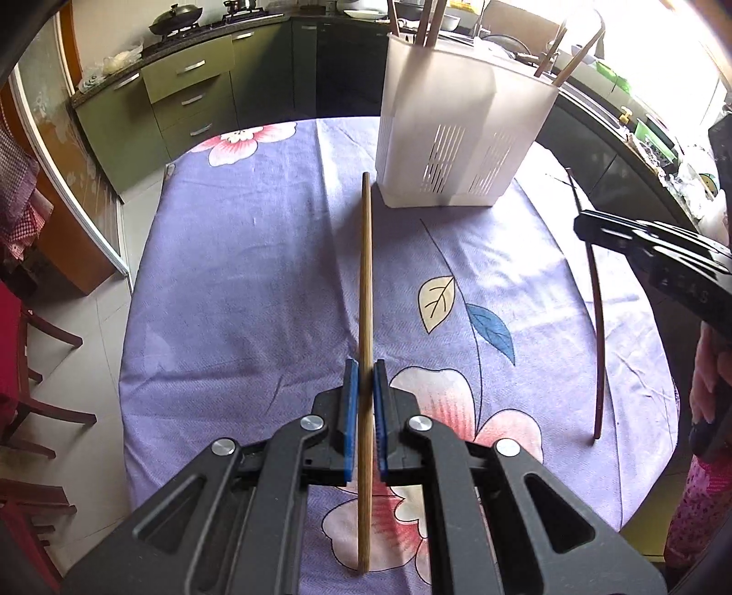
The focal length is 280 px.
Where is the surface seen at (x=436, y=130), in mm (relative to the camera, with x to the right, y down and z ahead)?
(56, -130, 183)

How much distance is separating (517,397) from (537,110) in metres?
0.24

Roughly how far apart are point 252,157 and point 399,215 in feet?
0.64

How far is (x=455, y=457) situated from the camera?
6.3 centimetres

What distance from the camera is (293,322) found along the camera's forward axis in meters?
0.20

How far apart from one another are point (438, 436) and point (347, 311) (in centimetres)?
14.3

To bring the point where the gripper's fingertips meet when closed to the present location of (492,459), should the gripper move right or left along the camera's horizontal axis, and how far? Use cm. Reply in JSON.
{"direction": "right", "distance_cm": 3.6}

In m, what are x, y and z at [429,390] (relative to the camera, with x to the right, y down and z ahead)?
(0.046, 0.063, 0.185)

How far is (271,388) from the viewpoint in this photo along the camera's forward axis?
177 mm

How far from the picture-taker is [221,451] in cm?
6.2

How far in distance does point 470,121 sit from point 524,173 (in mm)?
220

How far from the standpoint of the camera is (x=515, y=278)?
0.24 metres

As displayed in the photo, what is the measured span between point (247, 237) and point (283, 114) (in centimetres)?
182.3

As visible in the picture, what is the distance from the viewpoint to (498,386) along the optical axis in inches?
7.44

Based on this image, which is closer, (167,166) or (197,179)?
(197,179)

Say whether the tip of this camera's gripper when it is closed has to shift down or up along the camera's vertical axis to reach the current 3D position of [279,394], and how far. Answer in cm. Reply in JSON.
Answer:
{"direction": "down", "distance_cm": 2.9}

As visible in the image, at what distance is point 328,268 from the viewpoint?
0.733 feet

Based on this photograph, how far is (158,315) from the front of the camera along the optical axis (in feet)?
0.63

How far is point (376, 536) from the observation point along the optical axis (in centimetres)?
13.4

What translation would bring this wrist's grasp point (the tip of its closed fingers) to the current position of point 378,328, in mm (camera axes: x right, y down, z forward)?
(11, -14, 73)

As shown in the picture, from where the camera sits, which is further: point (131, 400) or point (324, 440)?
point (131, 400)

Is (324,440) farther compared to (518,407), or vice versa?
(518,407)

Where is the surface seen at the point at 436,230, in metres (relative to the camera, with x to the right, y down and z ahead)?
(0.069, -0.065, 0.254)

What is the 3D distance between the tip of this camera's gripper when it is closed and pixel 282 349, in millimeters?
82

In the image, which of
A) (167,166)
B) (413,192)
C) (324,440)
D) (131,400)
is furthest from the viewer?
(167,166)

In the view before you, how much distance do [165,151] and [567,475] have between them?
6.493 ft

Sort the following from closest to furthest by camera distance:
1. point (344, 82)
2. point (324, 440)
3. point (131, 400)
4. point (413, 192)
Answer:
point (324, 440), point (131, 400), point (413, 192), point (344, 82)
